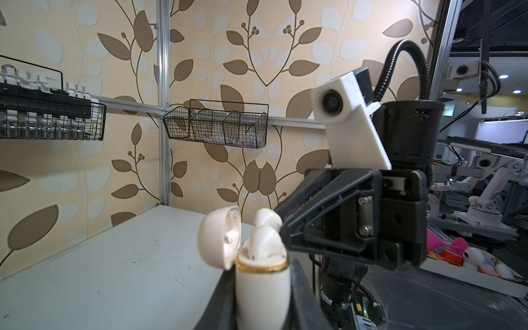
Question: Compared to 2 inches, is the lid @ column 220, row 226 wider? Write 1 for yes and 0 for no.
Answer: 0

